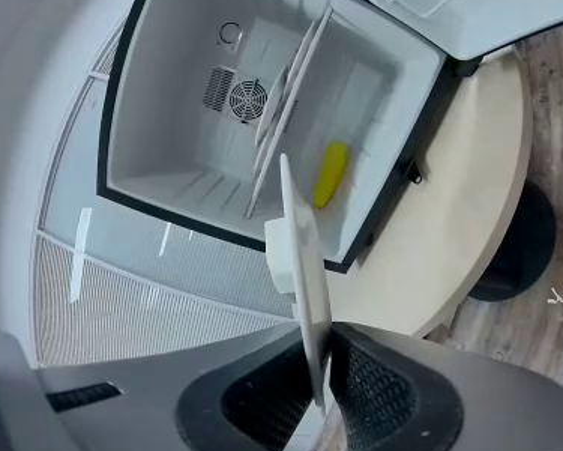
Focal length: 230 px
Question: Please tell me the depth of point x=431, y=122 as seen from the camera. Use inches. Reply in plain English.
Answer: Looking through the camera, point x=431, y=122 is about 11.6 inches away.

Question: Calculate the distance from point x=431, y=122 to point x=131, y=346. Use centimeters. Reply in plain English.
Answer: The estimated distance from point x=131, y=346 to point x=431, y=122 is 202.9 centimeters.

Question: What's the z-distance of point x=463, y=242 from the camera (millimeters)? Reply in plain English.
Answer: Seen from the camera, point x=463, y=242 lies at a depth of 195 millimeters.

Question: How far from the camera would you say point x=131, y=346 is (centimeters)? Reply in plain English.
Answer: Point x=131, y=346 is at a depth of 143.2 centimeters.

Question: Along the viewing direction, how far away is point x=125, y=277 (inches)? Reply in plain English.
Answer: Looking through the camera, point x=125, y=277 is about 53.8 inches away.

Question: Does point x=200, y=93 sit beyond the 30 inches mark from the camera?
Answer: no

